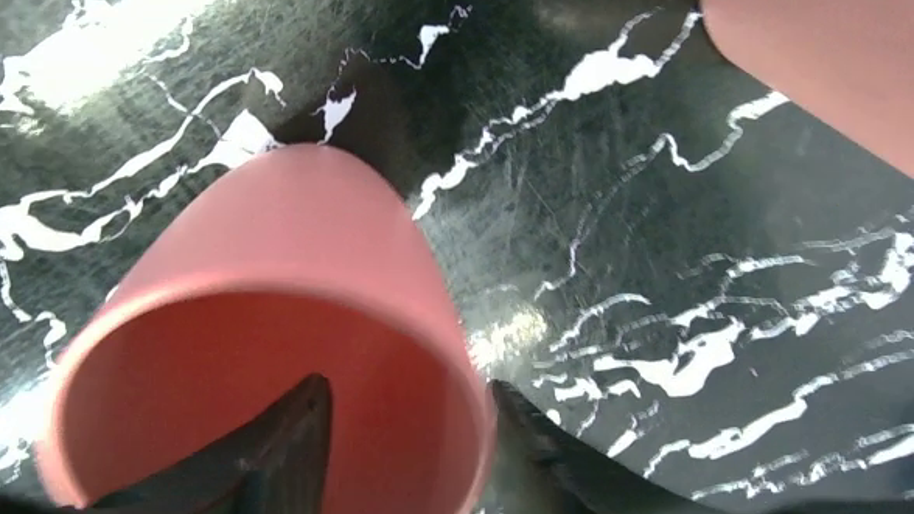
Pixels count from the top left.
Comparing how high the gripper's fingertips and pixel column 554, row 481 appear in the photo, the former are higher.
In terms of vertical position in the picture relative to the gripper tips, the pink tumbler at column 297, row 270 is further up.
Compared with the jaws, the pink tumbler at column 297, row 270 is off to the left.
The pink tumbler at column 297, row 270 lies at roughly 89 mm from the camera.
